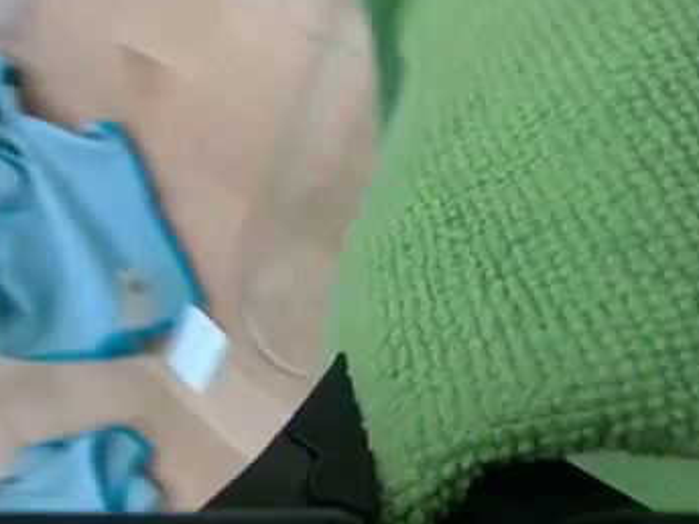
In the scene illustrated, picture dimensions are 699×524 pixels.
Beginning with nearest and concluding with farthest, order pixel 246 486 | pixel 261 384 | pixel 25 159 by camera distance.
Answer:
pixel 246 486, pixel 261 384, pixel 25 159

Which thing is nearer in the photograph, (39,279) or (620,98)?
(620,98)

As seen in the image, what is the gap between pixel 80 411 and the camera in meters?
0.479

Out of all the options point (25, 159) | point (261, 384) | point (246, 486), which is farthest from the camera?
point (25, 159)

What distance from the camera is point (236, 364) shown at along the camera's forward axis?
38.6cm

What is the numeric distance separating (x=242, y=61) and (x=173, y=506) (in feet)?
0.946

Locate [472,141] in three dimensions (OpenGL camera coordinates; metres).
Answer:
(0.016, 0.016, -0.087)

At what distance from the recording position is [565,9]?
86 millimetres

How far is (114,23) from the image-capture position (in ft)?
1.368

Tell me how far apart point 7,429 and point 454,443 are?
57.0cm

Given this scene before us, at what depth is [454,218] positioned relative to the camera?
8.4 cm

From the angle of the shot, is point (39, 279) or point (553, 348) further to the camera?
point (39, 279)

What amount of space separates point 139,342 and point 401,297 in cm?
37.8

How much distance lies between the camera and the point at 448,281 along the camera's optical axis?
3.22 inches

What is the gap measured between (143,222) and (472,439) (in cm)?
37.4

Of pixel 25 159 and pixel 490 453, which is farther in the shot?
pixel 25 159

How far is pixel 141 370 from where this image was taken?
435 millimetres

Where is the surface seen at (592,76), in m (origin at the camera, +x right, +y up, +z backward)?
(0.030, 0.023, -0.082)

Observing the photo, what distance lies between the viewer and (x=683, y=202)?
7.8 cm

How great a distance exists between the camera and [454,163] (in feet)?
0.285

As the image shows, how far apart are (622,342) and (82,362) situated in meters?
0.461

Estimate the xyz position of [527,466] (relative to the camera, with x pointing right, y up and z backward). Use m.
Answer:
(0.018, -0.021, -0.068)

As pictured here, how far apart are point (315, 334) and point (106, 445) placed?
19.4 centimetres
